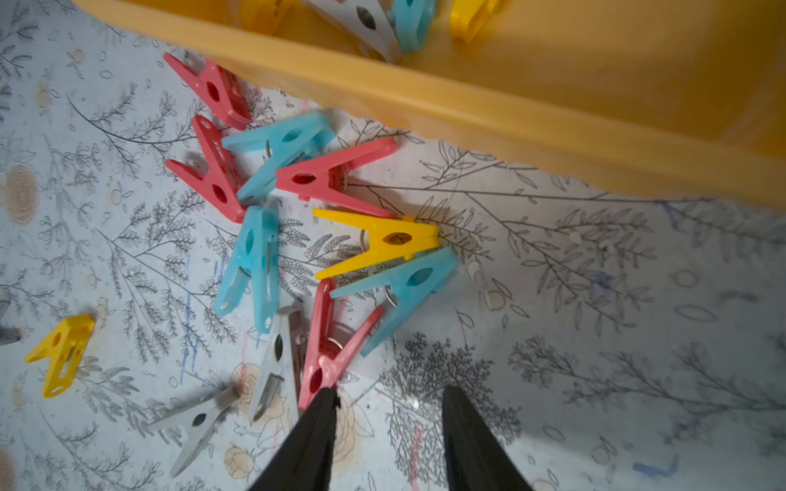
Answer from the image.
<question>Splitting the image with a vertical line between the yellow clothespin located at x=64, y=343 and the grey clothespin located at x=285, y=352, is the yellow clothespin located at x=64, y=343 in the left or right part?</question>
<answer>left</answer>
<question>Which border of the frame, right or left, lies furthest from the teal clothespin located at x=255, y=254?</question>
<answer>right</answer>
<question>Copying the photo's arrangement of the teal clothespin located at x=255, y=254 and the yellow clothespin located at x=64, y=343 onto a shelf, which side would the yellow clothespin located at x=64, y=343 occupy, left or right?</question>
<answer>left</answer>
